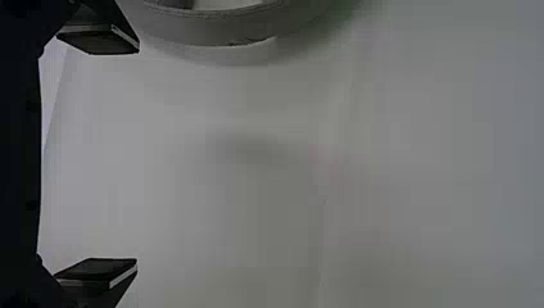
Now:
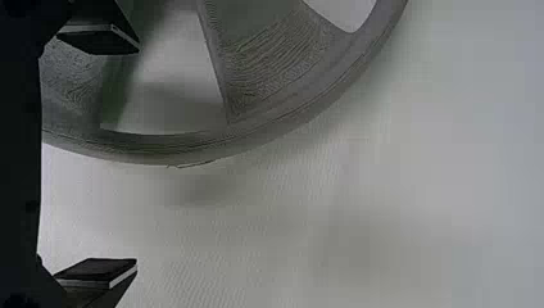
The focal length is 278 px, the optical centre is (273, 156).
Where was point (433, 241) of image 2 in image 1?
[441, 99]
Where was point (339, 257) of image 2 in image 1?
[365, 116]
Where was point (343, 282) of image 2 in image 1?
[370, 136]
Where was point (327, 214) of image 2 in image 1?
[352, 84]
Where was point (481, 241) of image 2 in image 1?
[483, 97]
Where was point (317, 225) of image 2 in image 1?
[344, 93]
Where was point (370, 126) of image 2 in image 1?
[377, 16]
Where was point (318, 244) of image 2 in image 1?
[347, 107]
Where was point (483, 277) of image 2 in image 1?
[488, 126]
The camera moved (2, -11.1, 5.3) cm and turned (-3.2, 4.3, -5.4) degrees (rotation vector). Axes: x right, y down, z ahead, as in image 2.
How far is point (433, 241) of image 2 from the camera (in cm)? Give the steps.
Match in image 1: (441, 99)
Lens distortion: small
With the camera's turn undone = (441, 99) rotated by (3.2, -4.3, 5.4) degrees = (421, 100)
Parallax in y = 100 - 241 = -141 px
Pixels from centre = 100 - 156 = -56 px
Depth = (focal length · move down - pixels from centre · move ahead) / parallax = (278 · (-11.1) - (-56) · 5.3) / (-141) = (-3085.8 - (-296.8)) / (-141) = -2789 / (-141) = 19.8 cm
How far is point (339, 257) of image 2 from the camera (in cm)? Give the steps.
Match in image 1: (365, 116)
Lens distortion: small
With the camera's turn undone = (365, 116) rotated by (3.2, -4.3, 5.4) degrees = (347, 109)
Parallax in y = 109 - 257 = -148 px
Pixels from centre = 109 - 156 = -47 px
Depth = (focal length · move down - pixels from centre · move ahead) / parallax = (278 · (-11.1) - (-47) · 5.3) / (-148) = (-3085.8 - (-249.1)) / (-148) = -2836.7 / (-148) = 19.2 cm
